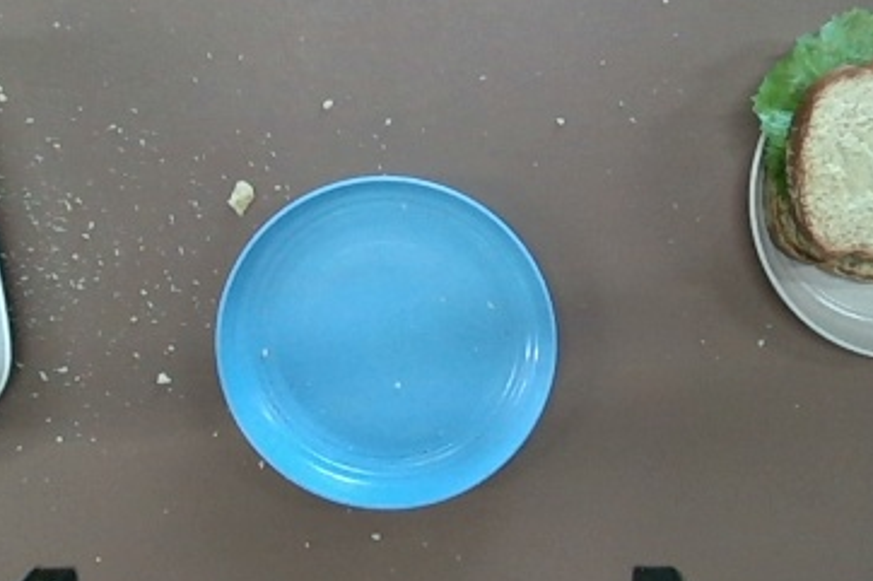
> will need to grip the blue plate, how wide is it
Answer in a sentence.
Edge to edge, the blue plate spans 19.8 cm.
